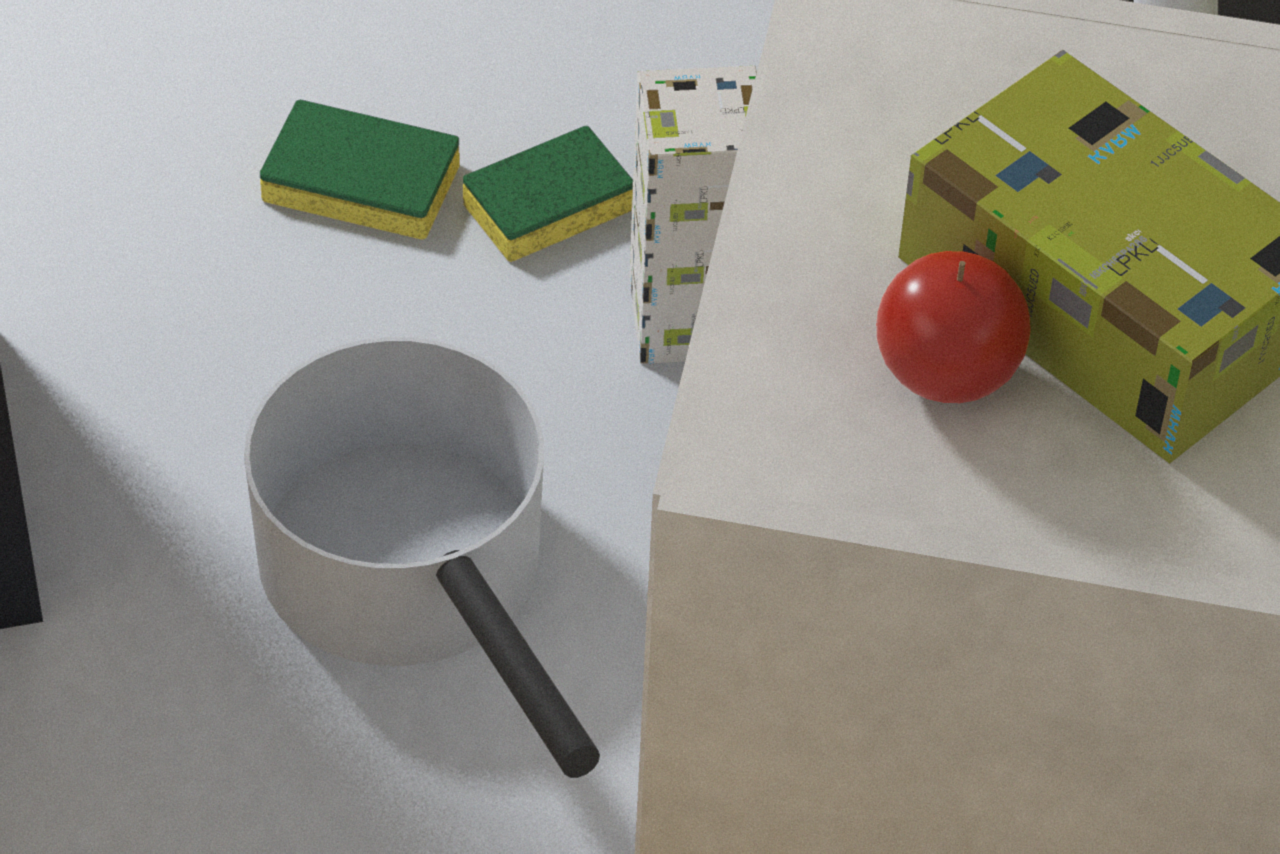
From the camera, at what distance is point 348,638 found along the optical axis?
2.034 m

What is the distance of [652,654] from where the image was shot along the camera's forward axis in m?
1.567

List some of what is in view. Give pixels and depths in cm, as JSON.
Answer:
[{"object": "box", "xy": [680, 195], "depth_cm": 208.7}]

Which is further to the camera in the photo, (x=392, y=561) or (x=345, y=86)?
(x=345, y=86)

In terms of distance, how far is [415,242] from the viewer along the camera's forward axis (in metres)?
2.260

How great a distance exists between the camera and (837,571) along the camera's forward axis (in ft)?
4.914

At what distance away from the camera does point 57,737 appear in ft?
6.596

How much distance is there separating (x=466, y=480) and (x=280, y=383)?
14.0 centimetres

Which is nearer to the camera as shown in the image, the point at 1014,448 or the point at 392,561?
the point at 1014,448

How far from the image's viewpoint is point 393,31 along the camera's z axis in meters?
2.382

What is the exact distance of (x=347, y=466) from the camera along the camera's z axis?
7.011 ft

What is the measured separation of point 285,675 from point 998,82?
0.612m

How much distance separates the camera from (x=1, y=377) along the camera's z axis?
189.6cm

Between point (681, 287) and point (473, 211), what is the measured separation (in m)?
0.184

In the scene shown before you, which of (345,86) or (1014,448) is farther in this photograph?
(345,86)

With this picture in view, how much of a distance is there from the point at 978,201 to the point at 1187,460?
141 mm

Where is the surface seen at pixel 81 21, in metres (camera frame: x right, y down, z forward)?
(-0.371, -0.270, 2.380)

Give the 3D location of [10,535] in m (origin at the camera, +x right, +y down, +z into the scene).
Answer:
(-0.351, 0.061, 1.996)
